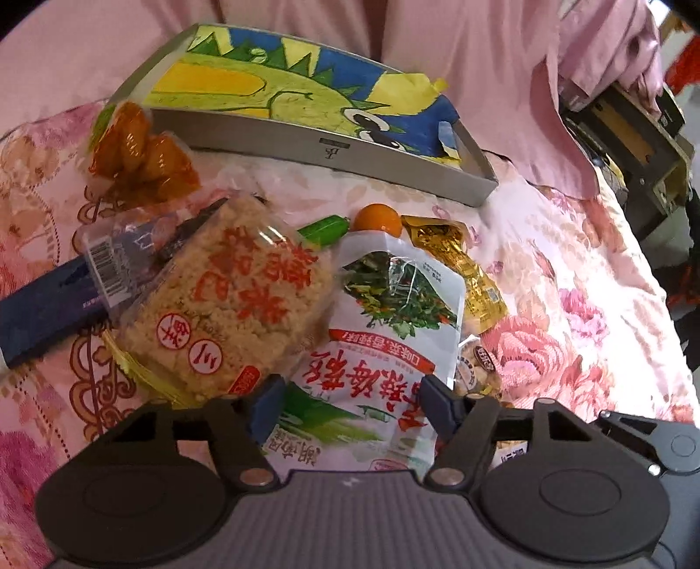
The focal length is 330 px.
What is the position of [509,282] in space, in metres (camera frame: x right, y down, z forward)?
(0.145, -0.021, 0.275)

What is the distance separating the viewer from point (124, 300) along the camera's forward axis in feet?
0.42

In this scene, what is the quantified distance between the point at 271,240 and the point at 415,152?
0.24 metres

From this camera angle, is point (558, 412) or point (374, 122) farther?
point (374, 122)

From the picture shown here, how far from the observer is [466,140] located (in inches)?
13.10

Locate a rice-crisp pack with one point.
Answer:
[228,298]

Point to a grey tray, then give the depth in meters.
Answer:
[315, 145], 0.227 meters

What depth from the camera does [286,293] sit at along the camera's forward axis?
0.16 metres

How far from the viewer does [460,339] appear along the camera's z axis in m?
0.19

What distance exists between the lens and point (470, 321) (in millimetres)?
224

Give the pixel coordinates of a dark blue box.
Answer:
[47,306]

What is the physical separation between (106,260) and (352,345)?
0.13 meters

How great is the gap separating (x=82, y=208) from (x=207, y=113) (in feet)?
0.36

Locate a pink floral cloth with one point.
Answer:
(568,272)

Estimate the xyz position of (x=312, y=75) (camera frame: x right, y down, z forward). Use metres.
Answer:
(-0.051, -0.291, 0.337)

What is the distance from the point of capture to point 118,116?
135 mm

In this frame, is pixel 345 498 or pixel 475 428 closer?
pixel 345 498

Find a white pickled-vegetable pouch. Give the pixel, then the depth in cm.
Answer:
[385,315], 17.2 cm

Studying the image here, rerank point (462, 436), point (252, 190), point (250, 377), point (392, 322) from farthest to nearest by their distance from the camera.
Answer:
point (252, 190) > point (392, 322) > point (250, 377) > point (462, 436)

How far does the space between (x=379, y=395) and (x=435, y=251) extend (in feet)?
0.46

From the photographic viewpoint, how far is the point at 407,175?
0.27m

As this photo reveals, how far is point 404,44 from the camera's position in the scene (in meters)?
0.34

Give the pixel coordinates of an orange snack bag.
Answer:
[140,148]
